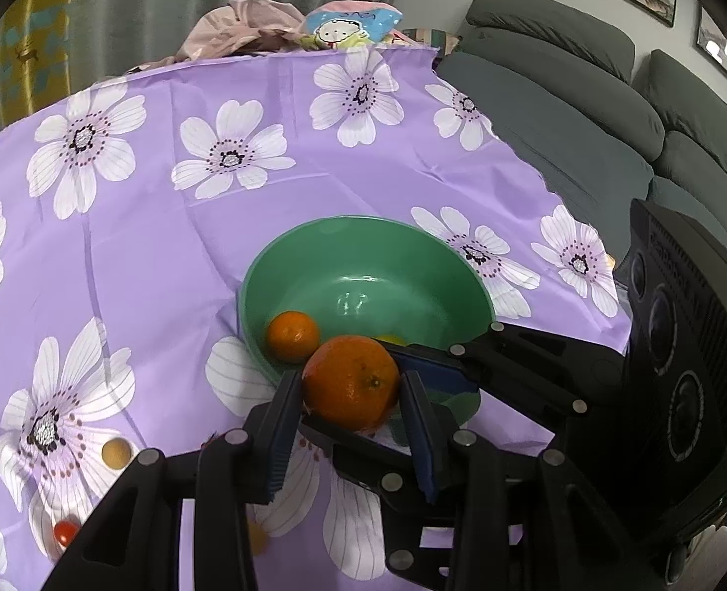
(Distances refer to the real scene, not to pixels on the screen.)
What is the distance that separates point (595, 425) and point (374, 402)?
0.088m

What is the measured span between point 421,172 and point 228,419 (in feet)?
1.962

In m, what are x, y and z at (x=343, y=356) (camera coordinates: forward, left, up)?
(0.113, 0.008, -0.023)

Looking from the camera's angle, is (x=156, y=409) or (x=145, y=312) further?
(x=145, y=312)

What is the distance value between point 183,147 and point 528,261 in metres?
0.639

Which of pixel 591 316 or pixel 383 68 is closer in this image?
pixel 591 316

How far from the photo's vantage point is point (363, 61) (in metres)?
0.484

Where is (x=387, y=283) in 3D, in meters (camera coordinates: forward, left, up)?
(0.327, -0.026, 0.013)

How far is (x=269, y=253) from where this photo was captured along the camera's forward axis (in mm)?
248

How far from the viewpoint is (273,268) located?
0.255 metres

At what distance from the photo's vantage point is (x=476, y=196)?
588 millimetres

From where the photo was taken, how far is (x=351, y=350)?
0.380 feet

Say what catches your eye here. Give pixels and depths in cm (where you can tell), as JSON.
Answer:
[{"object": "cartoon-print bag", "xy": [353, 24]}, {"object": "green bowl", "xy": [403, 241], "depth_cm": 30.3}, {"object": "grey sofa", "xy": [575, 109], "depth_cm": 54.4}, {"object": "small tangerine", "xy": [293, 337], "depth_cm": 23.9}, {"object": "small tan fruit", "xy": [116, 452], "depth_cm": 15.5}]

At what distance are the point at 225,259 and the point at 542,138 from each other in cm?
69.9

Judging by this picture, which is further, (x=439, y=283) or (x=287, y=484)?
(x=439, y=283)

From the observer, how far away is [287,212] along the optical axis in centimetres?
40.2

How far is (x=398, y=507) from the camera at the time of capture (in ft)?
0.241

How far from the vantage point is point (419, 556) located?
0.208 ft
